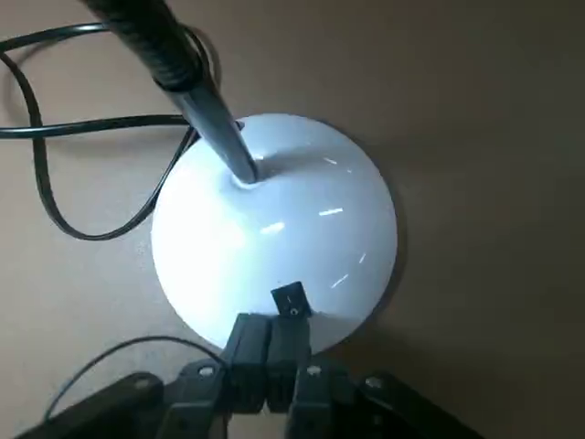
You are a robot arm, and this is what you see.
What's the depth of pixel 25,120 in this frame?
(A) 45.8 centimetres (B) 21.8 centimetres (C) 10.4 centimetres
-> (B)
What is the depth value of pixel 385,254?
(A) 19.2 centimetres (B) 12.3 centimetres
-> (A)
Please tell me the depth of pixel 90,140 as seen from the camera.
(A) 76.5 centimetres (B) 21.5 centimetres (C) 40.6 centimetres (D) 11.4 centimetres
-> (B)
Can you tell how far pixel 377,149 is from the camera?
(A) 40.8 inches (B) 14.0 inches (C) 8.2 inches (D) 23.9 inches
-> (C)
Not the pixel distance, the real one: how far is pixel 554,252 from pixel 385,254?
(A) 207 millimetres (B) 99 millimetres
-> (B)
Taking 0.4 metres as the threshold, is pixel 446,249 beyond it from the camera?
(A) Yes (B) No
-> (B)
